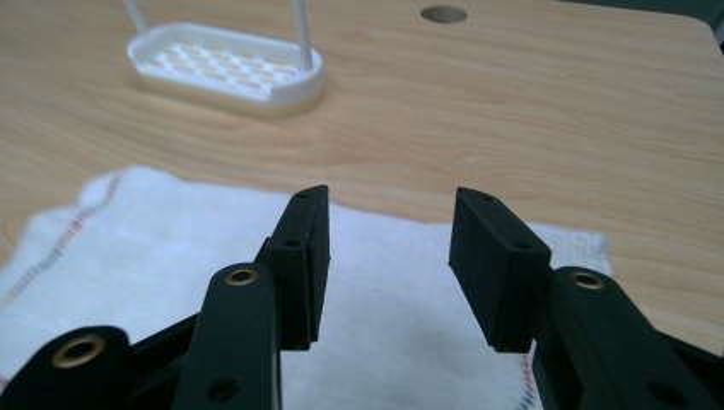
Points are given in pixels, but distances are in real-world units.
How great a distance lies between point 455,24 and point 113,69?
0.32m

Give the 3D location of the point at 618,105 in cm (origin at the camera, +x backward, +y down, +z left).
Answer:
(-27.0, -7.3, -18.9)

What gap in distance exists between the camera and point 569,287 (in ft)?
0.21

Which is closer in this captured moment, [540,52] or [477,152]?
[477,152]

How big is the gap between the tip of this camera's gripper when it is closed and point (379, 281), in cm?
5.5

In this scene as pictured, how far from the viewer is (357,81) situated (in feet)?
0.96

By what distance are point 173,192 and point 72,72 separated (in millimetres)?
209

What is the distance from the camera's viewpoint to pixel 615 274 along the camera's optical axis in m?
0.17

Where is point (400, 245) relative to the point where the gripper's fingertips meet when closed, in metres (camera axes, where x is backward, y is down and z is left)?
(-0.060, 0.012, -0.009)

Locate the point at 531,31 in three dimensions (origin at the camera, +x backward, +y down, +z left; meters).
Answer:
(-0.359, -0.169, -0.166)

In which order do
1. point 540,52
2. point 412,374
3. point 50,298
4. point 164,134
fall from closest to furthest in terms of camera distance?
point 412,374 → point 50,298 → point 164,134 → point 540,52

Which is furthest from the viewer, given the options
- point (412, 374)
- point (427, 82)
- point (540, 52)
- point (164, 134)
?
point (540, 52)

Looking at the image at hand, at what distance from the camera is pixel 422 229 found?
0.18m

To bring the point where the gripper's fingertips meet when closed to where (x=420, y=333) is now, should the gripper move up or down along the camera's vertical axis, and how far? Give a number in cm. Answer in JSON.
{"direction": "down", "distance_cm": 4.4}

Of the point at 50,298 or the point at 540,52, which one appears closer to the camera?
the point at 50,298

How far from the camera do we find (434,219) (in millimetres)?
195

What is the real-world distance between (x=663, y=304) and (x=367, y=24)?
332mm

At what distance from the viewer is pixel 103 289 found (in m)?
0.16

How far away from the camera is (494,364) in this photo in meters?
0.14

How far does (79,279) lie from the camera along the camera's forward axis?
16.4 centimetres

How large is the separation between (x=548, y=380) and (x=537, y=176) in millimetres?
173

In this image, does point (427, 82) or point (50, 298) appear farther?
point (427, 82)

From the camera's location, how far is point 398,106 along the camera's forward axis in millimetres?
268

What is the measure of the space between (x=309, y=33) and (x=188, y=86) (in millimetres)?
139

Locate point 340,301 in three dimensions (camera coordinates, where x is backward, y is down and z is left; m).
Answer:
(-0.154, 0.040, 0.009)

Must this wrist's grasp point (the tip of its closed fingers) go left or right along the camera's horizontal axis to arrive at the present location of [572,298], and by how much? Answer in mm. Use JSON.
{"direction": "right", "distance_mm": 27}

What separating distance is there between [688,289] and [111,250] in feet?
0.88
